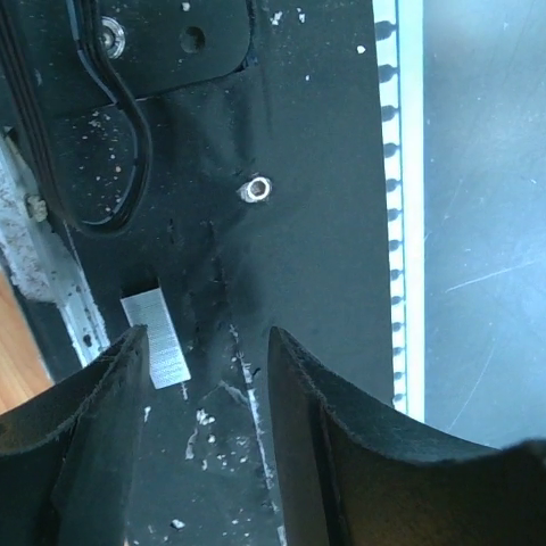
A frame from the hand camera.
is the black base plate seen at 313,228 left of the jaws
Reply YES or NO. NO
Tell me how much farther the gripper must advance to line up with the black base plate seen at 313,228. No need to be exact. Approximately 1 in
